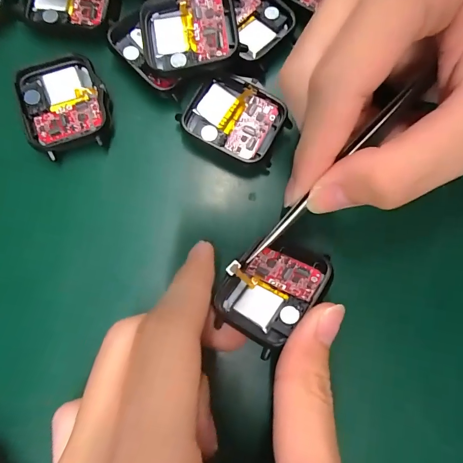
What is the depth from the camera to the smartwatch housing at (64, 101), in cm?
15.5
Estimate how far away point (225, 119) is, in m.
0.154
